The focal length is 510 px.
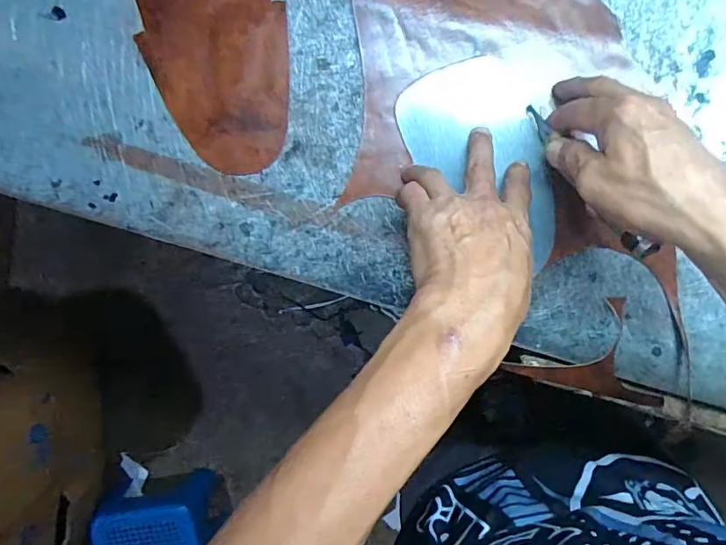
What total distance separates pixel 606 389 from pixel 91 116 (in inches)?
17.39

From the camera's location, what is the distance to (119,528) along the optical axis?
4.516 ft

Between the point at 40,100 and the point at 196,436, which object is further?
the point at 196,436

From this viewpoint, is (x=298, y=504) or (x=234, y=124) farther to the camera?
(x=234, y=124)

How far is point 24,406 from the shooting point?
44.13 inches

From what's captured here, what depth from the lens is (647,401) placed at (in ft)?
1.25

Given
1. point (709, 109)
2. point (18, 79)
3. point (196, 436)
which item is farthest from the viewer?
point (196, 436)

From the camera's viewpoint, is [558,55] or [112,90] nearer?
[558,55]

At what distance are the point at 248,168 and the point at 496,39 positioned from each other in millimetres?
208

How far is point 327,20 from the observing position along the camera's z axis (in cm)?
39.1

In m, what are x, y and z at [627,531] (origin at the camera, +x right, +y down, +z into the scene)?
(0.179, 0.176, 0.318)

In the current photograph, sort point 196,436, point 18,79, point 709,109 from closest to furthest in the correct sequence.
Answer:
point 709,109 → point 18,79 → point 196,436

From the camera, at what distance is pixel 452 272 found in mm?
275

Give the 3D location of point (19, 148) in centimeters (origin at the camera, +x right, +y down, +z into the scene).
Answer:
(-24.8, -9.0, 42.0)

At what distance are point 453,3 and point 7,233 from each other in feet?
4.39

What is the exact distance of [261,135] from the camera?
0.40m

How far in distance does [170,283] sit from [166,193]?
122.6 centimetres

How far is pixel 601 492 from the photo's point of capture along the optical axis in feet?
1.54

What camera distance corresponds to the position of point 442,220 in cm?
30.1

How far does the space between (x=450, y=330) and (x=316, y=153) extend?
0.20m

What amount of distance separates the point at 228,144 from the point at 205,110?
29mm

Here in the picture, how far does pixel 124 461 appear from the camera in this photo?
4.628 feet

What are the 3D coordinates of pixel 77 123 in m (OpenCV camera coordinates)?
(-0.205, -0.108, 0.413)
